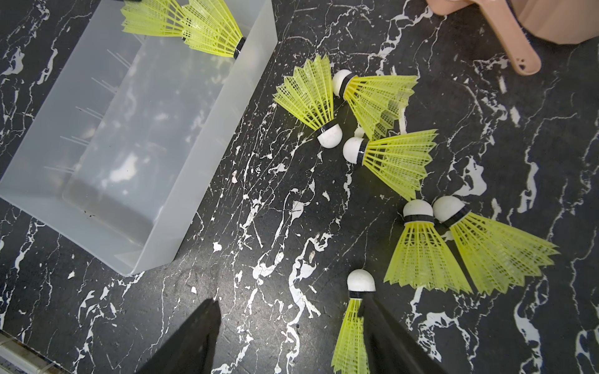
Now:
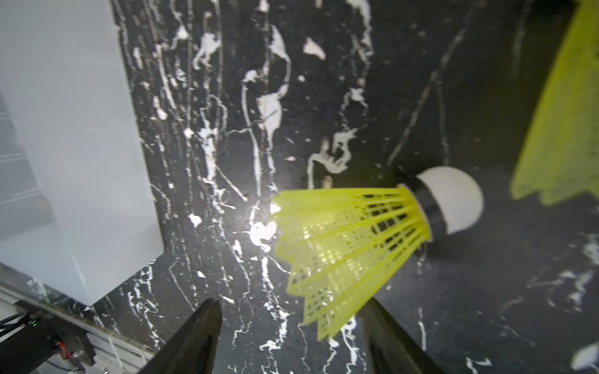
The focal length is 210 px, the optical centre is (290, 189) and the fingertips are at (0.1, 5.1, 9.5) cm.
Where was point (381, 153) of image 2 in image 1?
[340, 250]
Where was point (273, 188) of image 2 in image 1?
[282, 246]
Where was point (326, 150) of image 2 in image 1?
[317, 238]
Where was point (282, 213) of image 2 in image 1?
[281, 263]
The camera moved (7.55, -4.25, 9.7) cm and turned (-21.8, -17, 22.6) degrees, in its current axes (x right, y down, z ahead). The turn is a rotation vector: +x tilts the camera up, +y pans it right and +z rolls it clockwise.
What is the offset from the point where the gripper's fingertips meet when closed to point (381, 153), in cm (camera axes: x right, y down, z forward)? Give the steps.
Match in image 1: (340, 250)
Lens distortion: small
Corrected for the turn = (340, 250) rotated by (21.8, 17, -22.6) degrees = (417, 133)
Disparity in x = 417 − 381 = 36 px
Pixels from centre = 417 − 290 = 127 px
Depth = (focal length × move right − pixels from centre × move ahead) / disparity = (210 × 7.55 − 127 × 9.7) / 36 = (1585.5 − 1231.9) / 36 = 353.6 / 36 = 9.8 cm
Right of the camera = (x − centre x) × depth / focal length = (381 − 290) × 9.8 / 210 = 4.2 cm
Down from the camera = (y − centre y) × depth / focal length = (153 − 189) × 9.8 / 210 = -1.7 cm
Offset = (right, down, depth) − fingertips = (4.2, -1.7, 9.8) − (0.1, 5.1, 9.5) = (4.1, -6.8, 0.3) cm
Is that point where the fingertips would close? no
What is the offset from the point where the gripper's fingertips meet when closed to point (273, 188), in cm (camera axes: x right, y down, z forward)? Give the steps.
Match in image 1: (282, 246)
Lens distortion: small
Corrected for the turn = (282, 246) rotated by (21.8, 17, -22.6) degrees = (351, 153)
Disparity in x = 351 − 273 = 78 px
Pixels from centre = 351 − 290 = 61 px
Depth = (focal length × move right − pixels from centre × move ahead) / disparity = (210 × 7.55 − 61 × 9.7) / 78 = (1585.5 − 591.7) / 78 = 993.8 / 78 = 12.7 cm
Right of the camera = (x − centre x) × depth / focal length = (273 − 290) × 12.7 / 210 = -1.0 cm
Down from the camera = (y − centre y) × depth / focal length = (188 − 189) × 12.7 / 210 = -0.1 cm
Offset = (right, down, depth) − fingertips = (-1.0, -0.1, 12.7) − (0.1, 5.1, 9.5) = (-1.1, -5.2, 3.2) cm
Is that point where the fingertips would close? no
